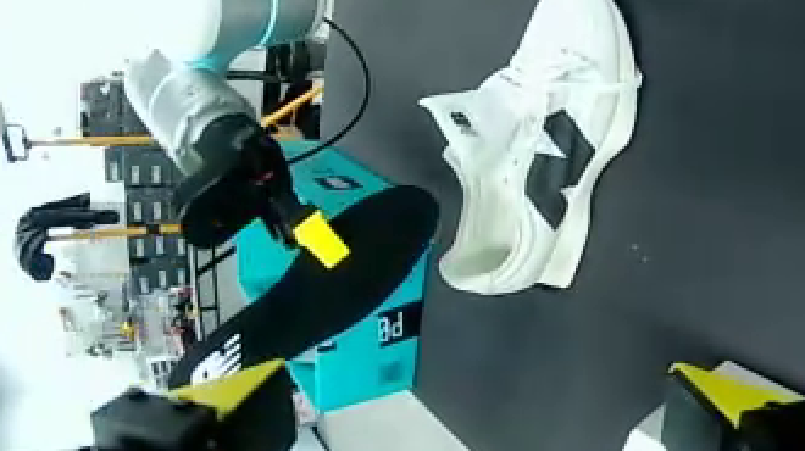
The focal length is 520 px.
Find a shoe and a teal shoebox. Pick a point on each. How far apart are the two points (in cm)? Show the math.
Shoe: at (535, 137), depth ~ 40.3 cm
Teal shoebox: at (372, 362), depth ~ 66.2 cm
Difference across the image ~ 33.1 cm
Depth difference = 66.2 - 40.3 = 25.9 cm
Straight-line distance = sqrt(difference across the image**2 + depth difference**2) = sqrt(33.1**2 + 25.9**2) = 42.0 cm
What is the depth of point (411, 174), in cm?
69.2
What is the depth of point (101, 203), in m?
2.33
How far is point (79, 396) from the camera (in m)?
2.74
